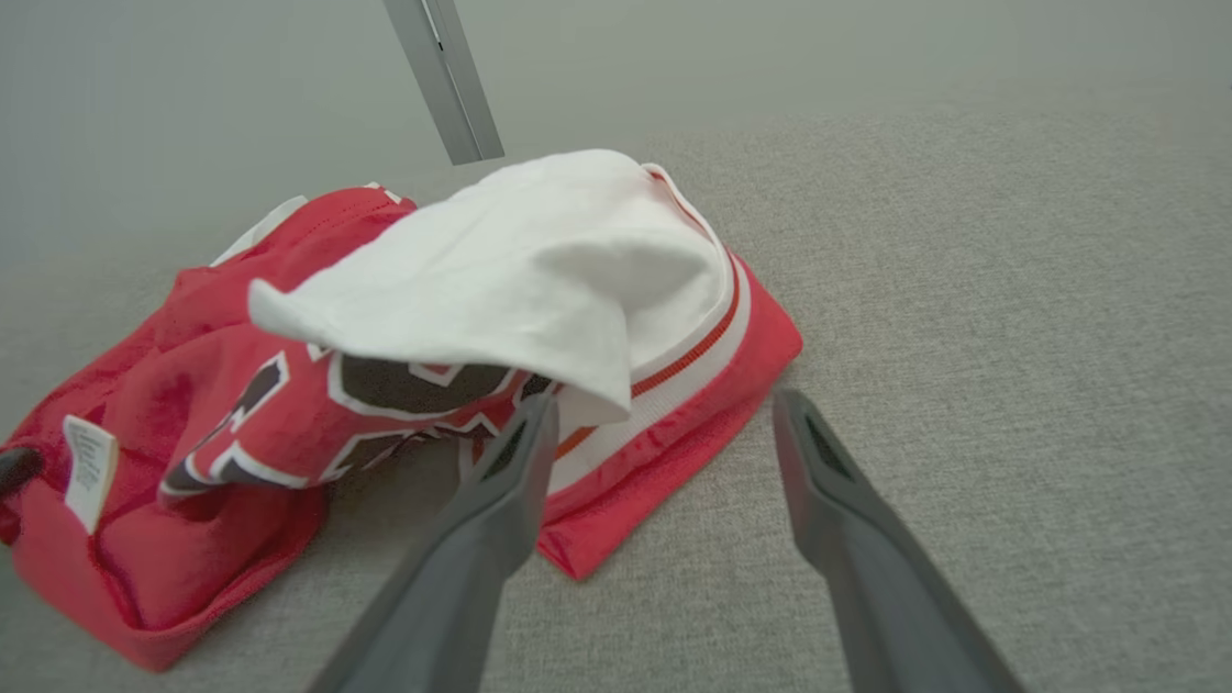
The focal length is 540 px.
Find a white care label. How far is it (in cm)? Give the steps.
Position in the image: (90, 440)
Opposite edges: (90, 423), (93, 531)
Span in the image = √((93 − 90)² + (531 − 423)²) = 108 px
Physical span ≈ 3.4 cm
Distance from the camera = focal length × physical span ÷ span in the image = 540 × 3.4 ÷ 108 = 17.0 cm
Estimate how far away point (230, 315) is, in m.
0.17
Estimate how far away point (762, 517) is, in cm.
15.1
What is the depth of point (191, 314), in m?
0.18
